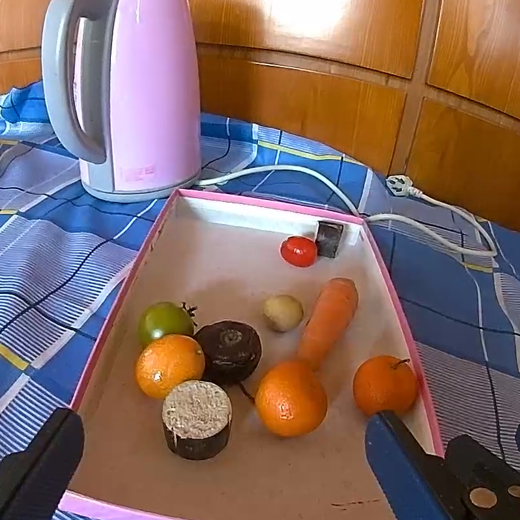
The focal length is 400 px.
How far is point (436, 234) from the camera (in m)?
0.410
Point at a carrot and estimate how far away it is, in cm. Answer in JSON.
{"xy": [337, 301], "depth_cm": 27.0}
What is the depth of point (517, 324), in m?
0.318
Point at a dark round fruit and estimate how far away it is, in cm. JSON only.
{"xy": [232, 348], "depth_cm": 23.0}
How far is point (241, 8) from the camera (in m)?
0.448
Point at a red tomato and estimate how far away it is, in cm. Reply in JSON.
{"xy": [297, 251], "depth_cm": 33.2}
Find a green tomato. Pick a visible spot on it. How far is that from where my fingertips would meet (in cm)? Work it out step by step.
Where the fingertips would meet: at (222, 405), depth ≈ 13.1 cm
Green tomato: at (163, 318), depth ≈ 23.4 cm
Forward = object depth − fingertip depth = 23.4 − 13.1 = 10.3 cm
Right of the fingertips ≈ -3.5 cm
Down from the fingertips ≈ -2.4 cm
Straight-line distance = √(forward² + right² + down²) = √(10.3² + (-3.5)² + (-2.4)²) = 11.1 cm
